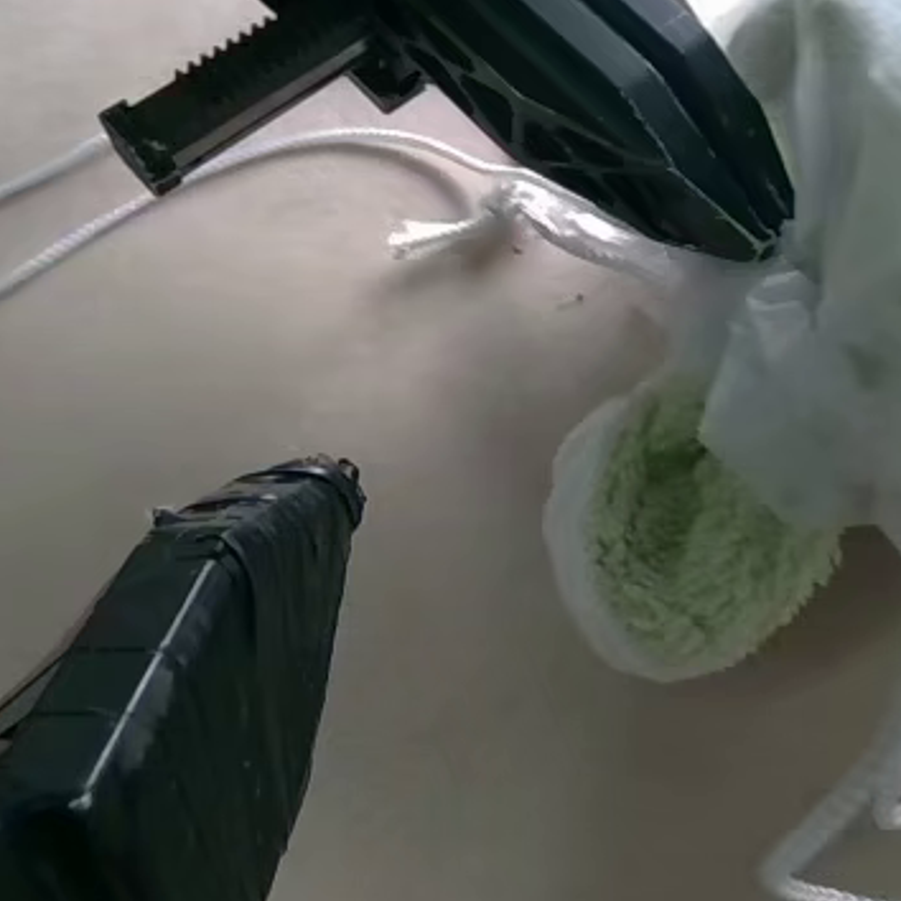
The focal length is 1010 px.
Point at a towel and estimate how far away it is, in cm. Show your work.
Location: (683, 535)
Edge pixels: (569, 432), (762, 642)
Apparent size = sqrt((762 - 569)^2 + (642 - 432)^2) = 285 px
True size ≈ 4.0 cm
Depth = focal length * true size / apparent size = 1010 * 4.0 / 285 = 14.2 cm
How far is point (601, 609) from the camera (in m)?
0.141
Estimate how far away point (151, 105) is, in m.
0.144
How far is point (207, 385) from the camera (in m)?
0.215
